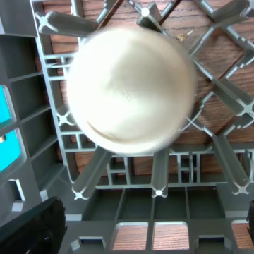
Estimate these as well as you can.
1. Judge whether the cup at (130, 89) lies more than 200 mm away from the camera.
No.
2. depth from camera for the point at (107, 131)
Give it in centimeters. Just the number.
10.8
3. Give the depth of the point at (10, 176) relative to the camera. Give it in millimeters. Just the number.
169
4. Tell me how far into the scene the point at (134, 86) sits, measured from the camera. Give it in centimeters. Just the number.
9.8
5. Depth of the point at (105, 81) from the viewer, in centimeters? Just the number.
10.0
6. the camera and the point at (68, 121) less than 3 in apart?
No.
